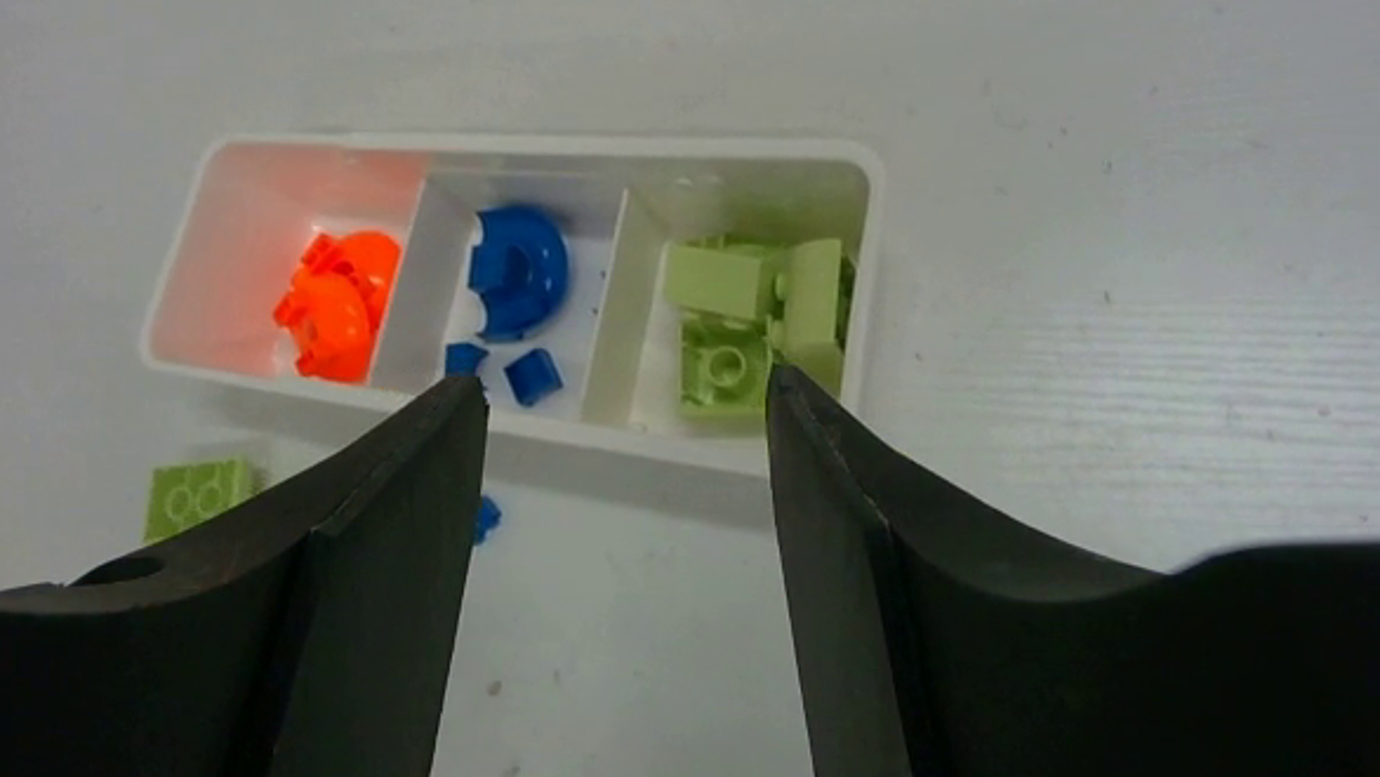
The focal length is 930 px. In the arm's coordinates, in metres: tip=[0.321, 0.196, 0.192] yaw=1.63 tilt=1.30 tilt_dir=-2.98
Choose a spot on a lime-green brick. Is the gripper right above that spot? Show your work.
Lime-green brick: pixel (189, 493)
Going straight down, the gripper lands at: (846, 528)
Gap right in the picture ≈ -0.259 m
Gap up in the picture ≈ 0.027 m
Picture right, in the arm's axes = (cos(yaw), sin(yaw)) = (cos(1.63), sin(1.63)) = (-0.059, 0.998)
Picture up, in the arm's axes = (-sin(yaw), cos(yaw)) = (-0.998, -0.059)
Move = gap right × picture right + gap up × picture up = -0.259 × (-0.059, 0.998) + 0.027 × (-0.998, -0.059) = (-0.012, -0.260) m
Goal = tip + move = (0.321, 0.196) + (-0.012, -0.260) = (0.309, -0.064) m
Distance to move = √((-0.012)² + (-0.260)²) = 0.260 m
Lined up (within 0.02 m)? 0.260 ≥ 0.02, so no
